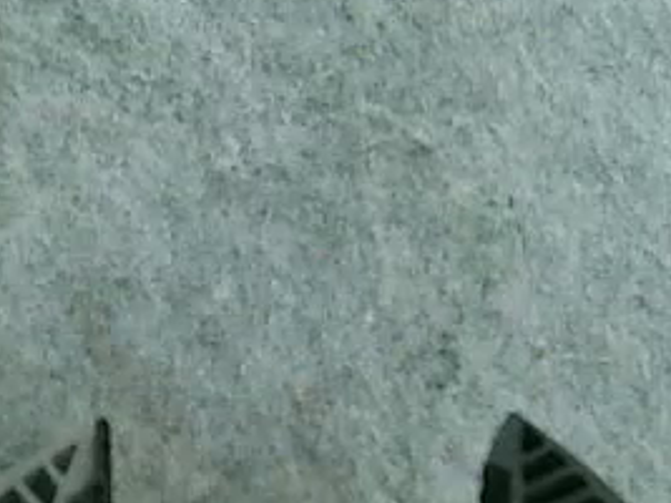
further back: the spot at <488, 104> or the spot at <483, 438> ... the spot at <488, 104>
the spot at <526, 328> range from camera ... 27.0 centimetres
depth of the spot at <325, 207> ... 23.8 centimetres
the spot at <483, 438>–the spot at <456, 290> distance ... 3.3 centimetres
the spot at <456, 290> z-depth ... 25.7 centimetres
